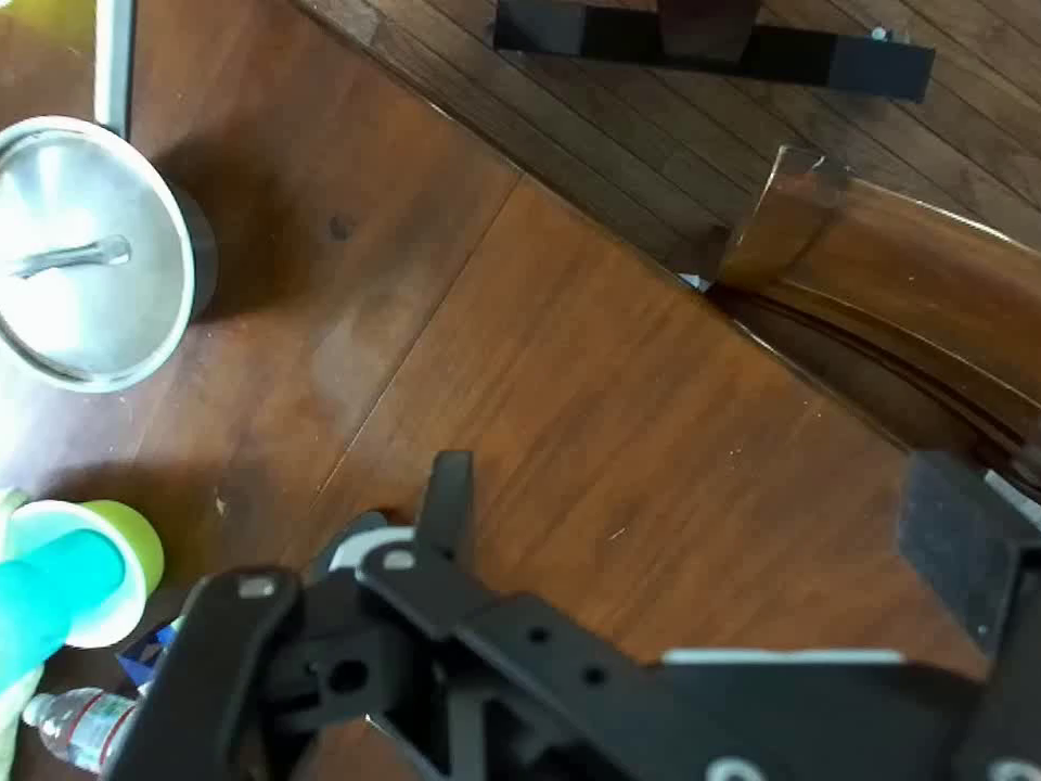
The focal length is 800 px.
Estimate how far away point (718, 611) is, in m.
0.638
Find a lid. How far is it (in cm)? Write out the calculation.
Location: (74, 247)
Edges: (18, 124), (132, 383)
Apparent span = √((132 - 18)² + (383 - 124)²) = 283 px
Physical span ≈ 19.3 cm
Distance = focal length · physical span / apparent span = 800 · 19.3 / 283 = 54.6 cm
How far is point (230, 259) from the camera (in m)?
0.646
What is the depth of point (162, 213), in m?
0.550
